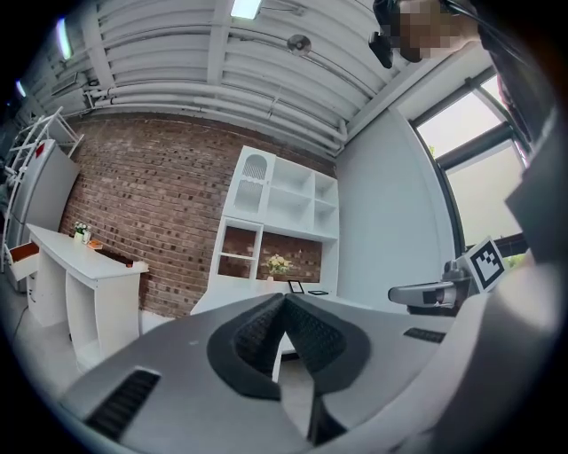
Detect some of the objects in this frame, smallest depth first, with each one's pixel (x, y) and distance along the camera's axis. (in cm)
1. white desk: [224, 291], 77.7 cm
2. white shelf cabinet: [268, 192], 99.5 cm
3. small potted plant: [277, 264], 102.7 cm
4. black photo frame: [295, 286], 108.7 cm

